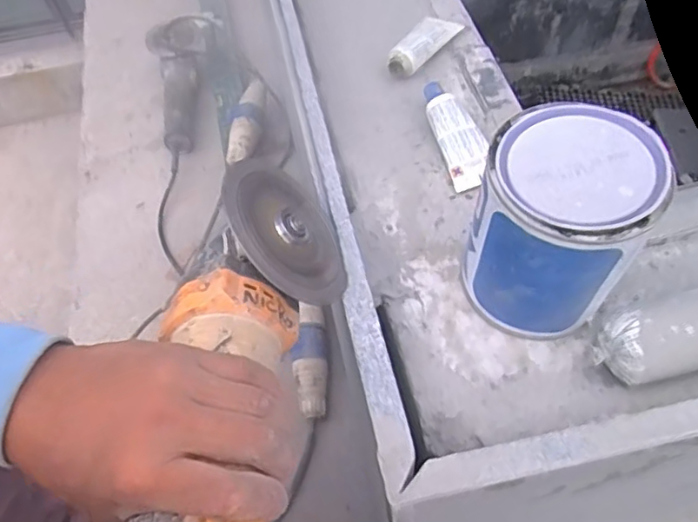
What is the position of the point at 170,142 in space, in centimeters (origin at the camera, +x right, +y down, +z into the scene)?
(-32.9, -22.0, 108.1)

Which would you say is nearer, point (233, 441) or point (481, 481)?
point (233, 441)

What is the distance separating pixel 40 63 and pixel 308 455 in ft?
5.830

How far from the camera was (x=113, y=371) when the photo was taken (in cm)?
27.6

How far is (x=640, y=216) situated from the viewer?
306mm

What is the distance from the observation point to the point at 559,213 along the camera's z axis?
312 mm

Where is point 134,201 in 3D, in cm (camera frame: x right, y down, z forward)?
(-38.0, -10.6, 103.6)

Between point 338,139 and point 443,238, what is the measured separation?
0.486 ft

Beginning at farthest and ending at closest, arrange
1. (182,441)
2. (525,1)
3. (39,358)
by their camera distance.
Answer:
(525,1) > (39,358) > (182,441)

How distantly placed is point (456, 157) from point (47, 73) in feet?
6.190

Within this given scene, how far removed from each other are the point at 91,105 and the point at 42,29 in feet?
3.198

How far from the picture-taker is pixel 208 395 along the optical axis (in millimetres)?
268

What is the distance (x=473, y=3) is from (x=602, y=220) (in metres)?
1.661

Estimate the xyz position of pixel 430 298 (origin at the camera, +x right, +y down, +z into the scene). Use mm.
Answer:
(60, 28, 433)

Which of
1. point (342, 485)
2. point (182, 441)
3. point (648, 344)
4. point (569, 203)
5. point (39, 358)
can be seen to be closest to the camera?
point (182, 441)

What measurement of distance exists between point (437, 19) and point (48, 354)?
0.505 metres

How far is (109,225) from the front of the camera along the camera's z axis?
99.2 centimetres

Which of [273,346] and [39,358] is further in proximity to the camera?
[273,346]

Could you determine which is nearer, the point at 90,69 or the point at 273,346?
the point at 273,346

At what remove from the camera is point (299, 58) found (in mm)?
516

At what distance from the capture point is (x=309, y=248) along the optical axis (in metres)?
0.377

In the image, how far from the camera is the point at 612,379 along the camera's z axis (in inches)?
15.36

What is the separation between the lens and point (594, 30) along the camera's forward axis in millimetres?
1924
